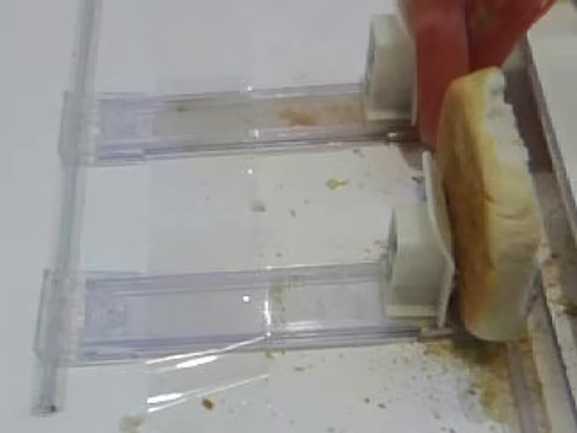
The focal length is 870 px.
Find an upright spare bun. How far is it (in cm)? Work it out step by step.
Pixel: (490, 197)
Opposite edges: (463, 77), (513, 340)
Apparent size = √((513 − 463)² + (340 − 77)²) = 268 px
Actual size ≈ 8.5 cm
Distance = focal length × actual size / apparent size = 870 × 8.5 / 268 = 27.6 cm
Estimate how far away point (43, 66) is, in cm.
41.4
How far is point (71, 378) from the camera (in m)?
0.32
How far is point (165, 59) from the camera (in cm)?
41.1
